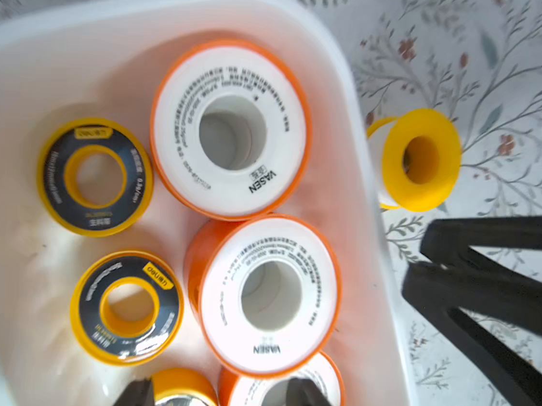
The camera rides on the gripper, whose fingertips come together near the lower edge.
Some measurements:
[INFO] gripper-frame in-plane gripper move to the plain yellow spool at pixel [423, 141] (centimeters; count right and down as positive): 11.5, -3.8
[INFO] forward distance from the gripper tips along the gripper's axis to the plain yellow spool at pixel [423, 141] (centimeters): 12.7
